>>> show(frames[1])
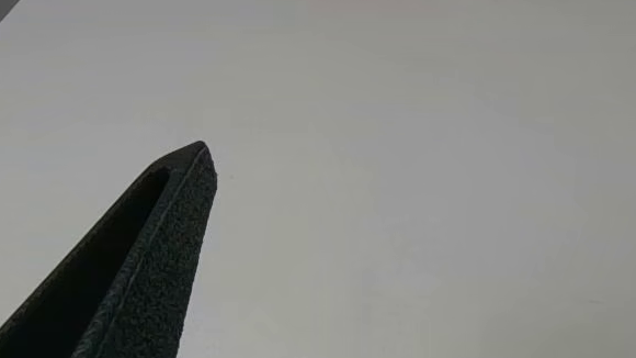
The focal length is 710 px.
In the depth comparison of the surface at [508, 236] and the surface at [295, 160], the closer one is the surface at [508, 236].
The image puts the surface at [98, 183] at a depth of 336 millimeters.
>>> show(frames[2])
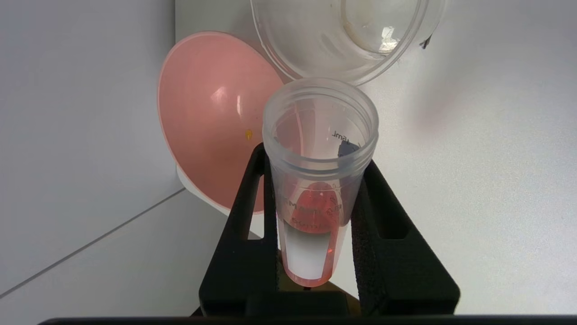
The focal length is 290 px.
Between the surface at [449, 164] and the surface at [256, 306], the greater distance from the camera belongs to the surface at [449, 164].
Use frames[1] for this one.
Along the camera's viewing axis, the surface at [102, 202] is 326 millimeters out.
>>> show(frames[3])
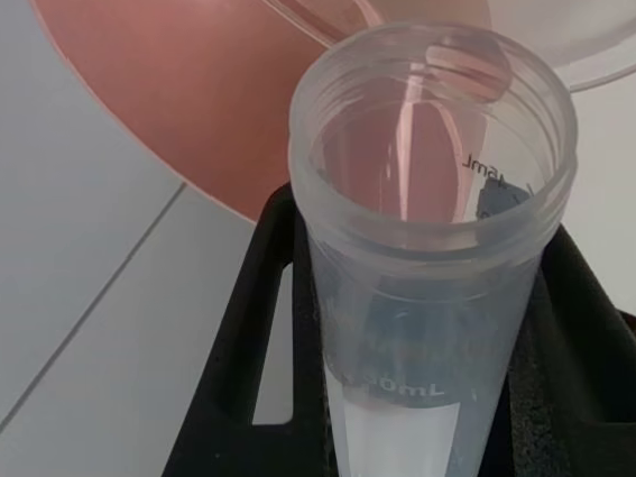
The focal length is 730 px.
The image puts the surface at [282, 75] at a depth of 277 millimeters.
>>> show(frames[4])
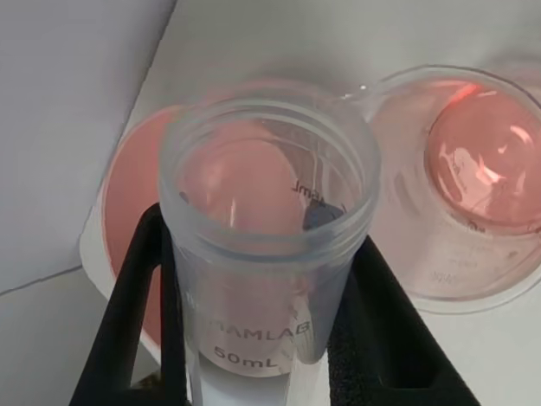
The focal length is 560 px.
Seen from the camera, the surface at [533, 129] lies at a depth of 266 millimeters.
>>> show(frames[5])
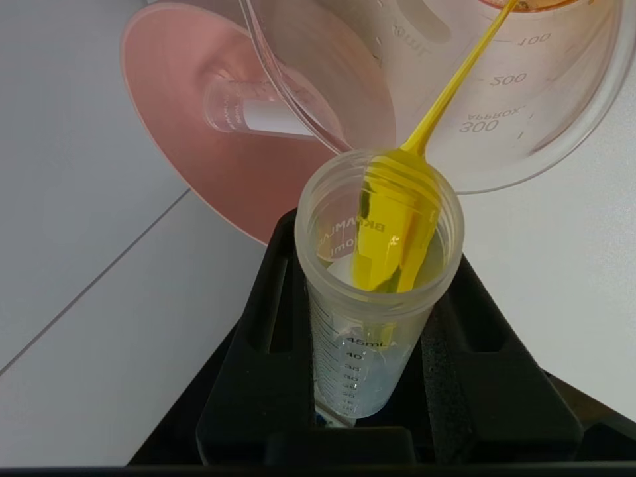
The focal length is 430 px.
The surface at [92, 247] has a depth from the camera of 350 millimeters.
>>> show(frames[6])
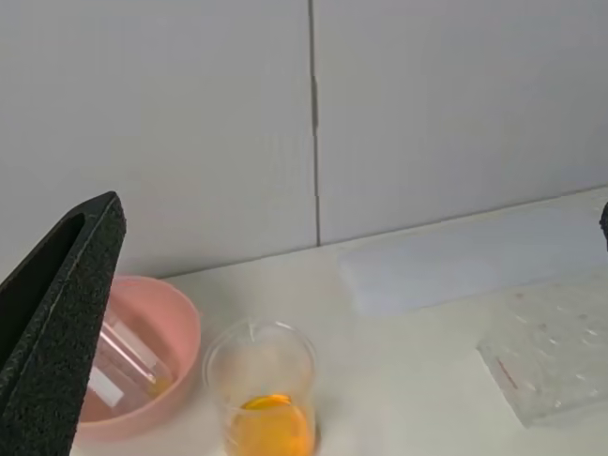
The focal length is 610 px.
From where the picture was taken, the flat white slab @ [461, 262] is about 632 millimeters away.
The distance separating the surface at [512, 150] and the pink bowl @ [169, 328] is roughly 401 millimeters.
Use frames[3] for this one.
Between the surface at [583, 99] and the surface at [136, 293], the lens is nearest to the surface at [583, 99].
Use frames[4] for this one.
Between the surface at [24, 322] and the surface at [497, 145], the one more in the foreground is the surface at [497, 145].
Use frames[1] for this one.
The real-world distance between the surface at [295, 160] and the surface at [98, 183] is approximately 87 millimeters.
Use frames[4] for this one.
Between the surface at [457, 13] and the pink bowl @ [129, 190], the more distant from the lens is the pink bowl @ [129, 190].
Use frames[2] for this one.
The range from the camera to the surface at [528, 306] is 238 millimeters.
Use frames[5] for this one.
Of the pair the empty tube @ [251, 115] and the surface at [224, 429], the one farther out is the empty tube @ [251, 115].
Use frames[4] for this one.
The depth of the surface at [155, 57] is 377 millimeters.
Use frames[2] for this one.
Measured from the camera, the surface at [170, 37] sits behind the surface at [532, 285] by 86 millimeters.
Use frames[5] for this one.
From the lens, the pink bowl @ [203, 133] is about 266 millimeters away.
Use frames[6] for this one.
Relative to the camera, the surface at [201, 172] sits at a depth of 568 millimeters.
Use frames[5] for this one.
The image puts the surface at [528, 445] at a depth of 62 millimeters.
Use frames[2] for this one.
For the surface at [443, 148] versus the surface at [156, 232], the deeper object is the surface at [156, 232].
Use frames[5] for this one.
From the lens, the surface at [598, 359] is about 297 millimeters away.
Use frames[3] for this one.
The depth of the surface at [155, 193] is 420 millimeters.
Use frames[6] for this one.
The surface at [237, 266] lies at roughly 648 millimeters from the camera.
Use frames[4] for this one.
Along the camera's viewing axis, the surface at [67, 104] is 346 millimeters out.
